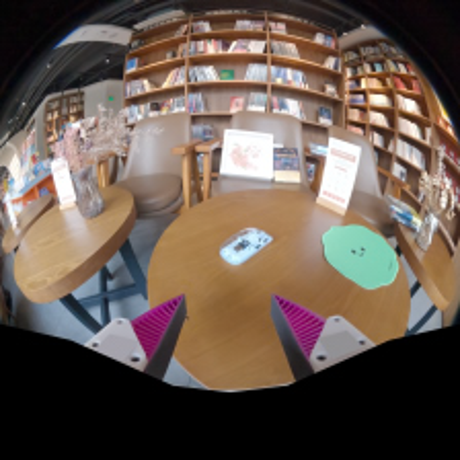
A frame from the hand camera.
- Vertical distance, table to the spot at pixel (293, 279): 0.0 centimeters
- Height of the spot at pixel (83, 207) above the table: 4.3 centimeters
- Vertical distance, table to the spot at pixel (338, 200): 3.5 centimeters
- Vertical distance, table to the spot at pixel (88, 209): 3.2 centimeters
